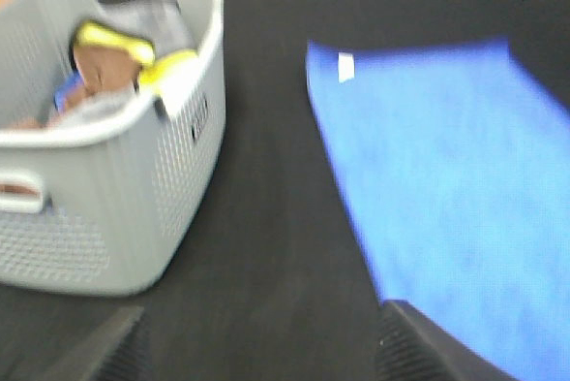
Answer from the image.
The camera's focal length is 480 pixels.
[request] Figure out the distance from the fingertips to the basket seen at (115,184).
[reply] 26.5 cm
